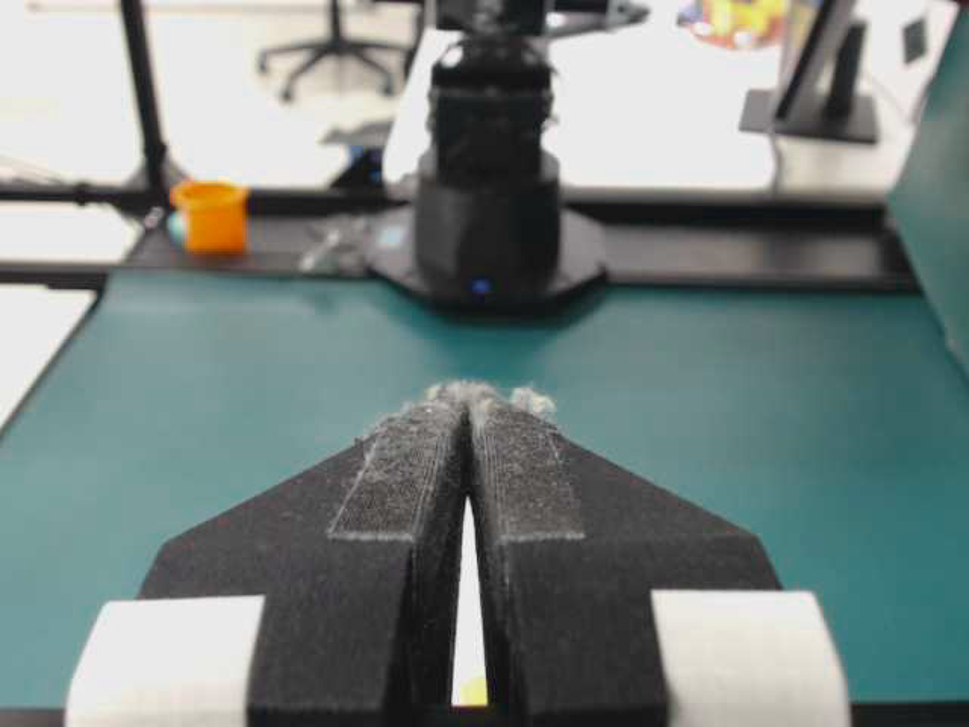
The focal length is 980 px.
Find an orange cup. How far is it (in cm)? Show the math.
Position in the image: (214, 205)
Edge pixels: (184, 217), (245, 218)
Apparent size = sqrt((245 - 184)**2 + (218 - 217)**2) = 61 px
Physical size ~ 5.4 cm
Distance = focal length * physical size / apparent size = 980 * 5.4 / 61 = 86.8 cm
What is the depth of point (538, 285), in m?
0.820
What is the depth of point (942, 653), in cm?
50.2
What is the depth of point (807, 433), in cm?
67.8
